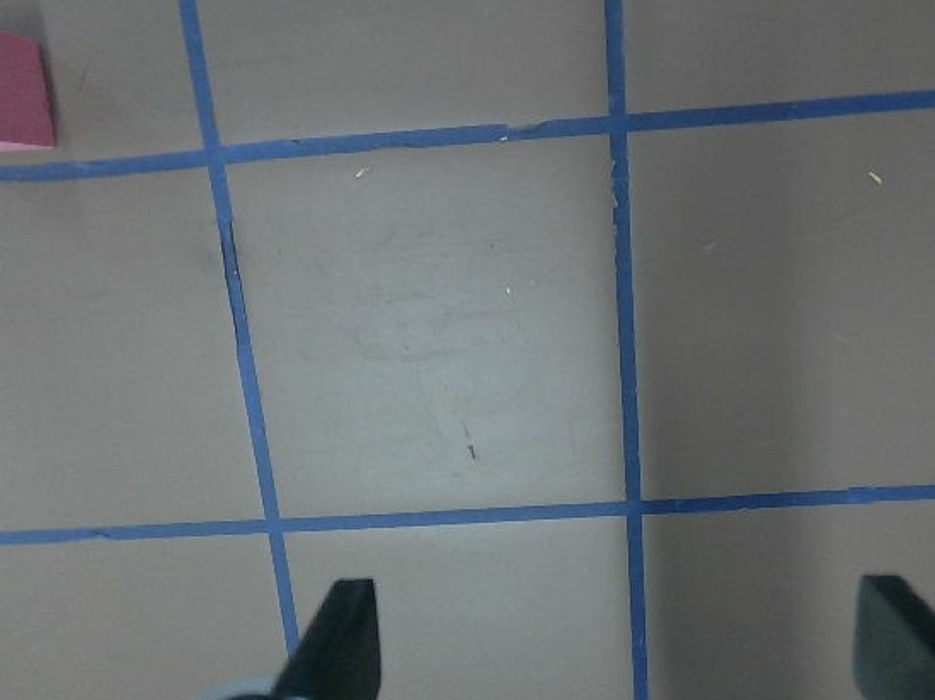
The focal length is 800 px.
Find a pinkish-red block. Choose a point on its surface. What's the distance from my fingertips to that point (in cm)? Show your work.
Where the fingertips would meet: pixel (616, 589), depth ≈ 15.9 cm
Pinkish-red block: pixel (24, 99), depth ≈ 44.9 cm
Forward = object depth − fingertip depth = 44.9 − 15.9 = 29.0 cm
Right of the fingertips ≈ -31.4 cm
Down from the fingertips ≈ -20.7 cm
Total distance = √(forward² + right² + down²) = √(29.0² + (-31.4)² + (-20.7)²) = 47.5 cm
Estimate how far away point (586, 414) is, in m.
0.506
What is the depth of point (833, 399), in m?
0.497
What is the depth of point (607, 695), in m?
0.558
